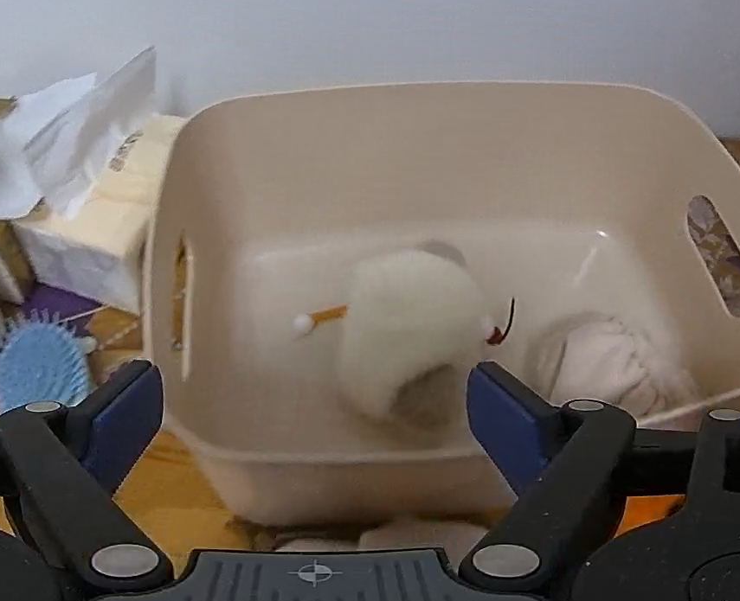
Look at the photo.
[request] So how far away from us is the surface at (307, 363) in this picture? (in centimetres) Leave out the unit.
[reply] 36.6
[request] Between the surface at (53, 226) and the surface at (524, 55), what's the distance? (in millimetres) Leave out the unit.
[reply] 343
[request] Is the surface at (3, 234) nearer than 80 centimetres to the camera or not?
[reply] Yes
